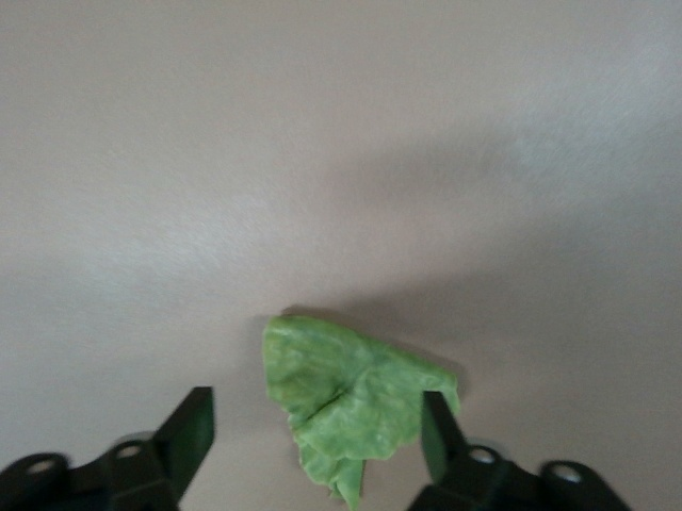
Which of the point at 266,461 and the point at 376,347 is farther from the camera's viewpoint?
the point at 266,461

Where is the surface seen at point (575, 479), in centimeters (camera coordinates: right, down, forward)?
(5.5, 5.2, 9.6)

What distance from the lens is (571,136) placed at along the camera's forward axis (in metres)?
0.213

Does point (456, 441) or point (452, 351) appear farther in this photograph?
point (452, 351)

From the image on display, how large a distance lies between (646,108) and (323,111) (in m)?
0.166

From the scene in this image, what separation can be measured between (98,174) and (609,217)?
275 mm

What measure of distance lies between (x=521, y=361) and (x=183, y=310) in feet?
0.629

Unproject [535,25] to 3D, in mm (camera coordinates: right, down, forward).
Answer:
(96, -119, 206)

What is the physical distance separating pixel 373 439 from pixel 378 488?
42 millimetres

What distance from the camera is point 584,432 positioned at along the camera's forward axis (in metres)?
0.236

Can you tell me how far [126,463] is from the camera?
0.103 meters

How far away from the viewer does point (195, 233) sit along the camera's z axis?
22.5 cm

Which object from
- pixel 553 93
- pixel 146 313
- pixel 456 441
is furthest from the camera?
pixel 146 313

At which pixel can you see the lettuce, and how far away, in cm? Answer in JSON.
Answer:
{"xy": [356, 407], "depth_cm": 21.9}

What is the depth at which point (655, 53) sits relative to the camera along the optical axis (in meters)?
0.207

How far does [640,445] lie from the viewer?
0.236 m

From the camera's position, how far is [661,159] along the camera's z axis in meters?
0.214

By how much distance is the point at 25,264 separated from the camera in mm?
230
